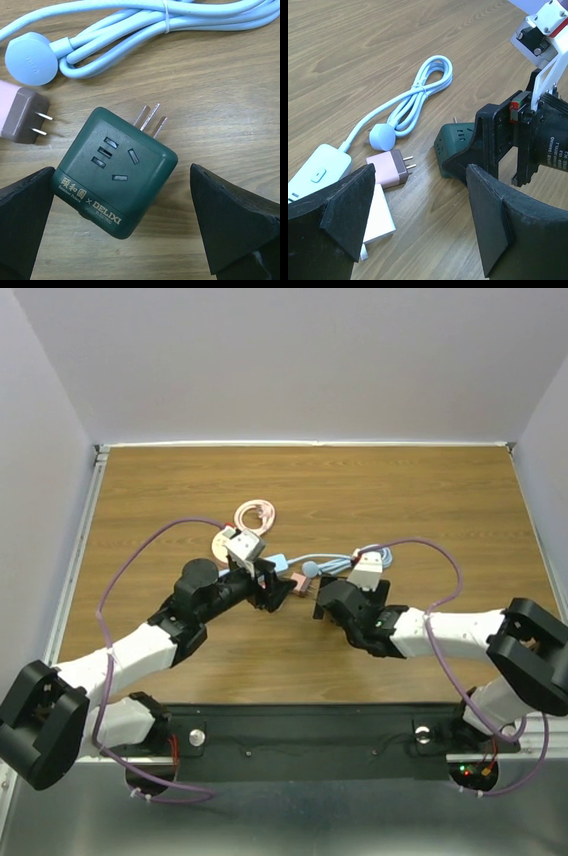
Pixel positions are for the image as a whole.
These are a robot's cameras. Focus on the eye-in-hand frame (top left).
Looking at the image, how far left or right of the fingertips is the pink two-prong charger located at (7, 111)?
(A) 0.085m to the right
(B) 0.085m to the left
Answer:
B
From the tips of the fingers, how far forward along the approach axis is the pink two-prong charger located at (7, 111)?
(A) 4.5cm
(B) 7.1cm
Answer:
A
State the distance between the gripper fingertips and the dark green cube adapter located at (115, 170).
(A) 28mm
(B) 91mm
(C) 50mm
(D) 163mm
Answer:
A
